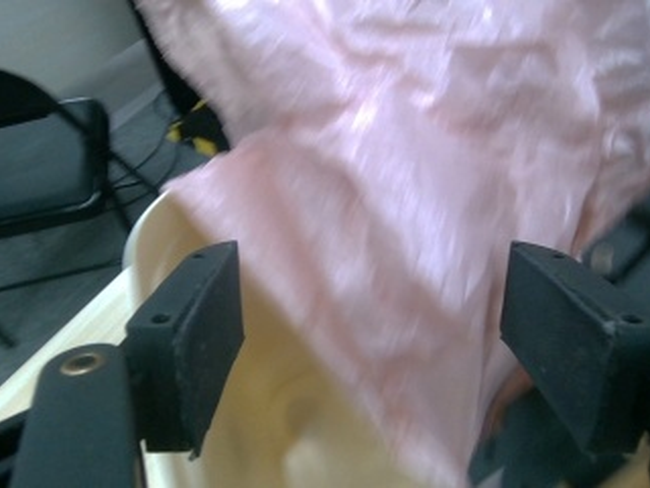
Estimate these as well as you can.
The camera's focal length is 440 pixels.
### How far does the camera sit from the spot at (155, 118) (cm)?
174.5

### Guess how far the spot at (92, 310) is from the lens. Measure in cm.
49.1

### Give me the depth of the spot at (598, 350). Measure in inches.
2.7

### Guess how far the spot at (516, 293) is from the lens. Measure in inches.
3.7

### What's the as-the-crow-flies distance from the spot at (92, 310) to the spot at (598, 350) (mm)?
523

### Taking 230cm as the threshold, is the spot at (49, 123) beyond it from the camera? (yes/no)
no

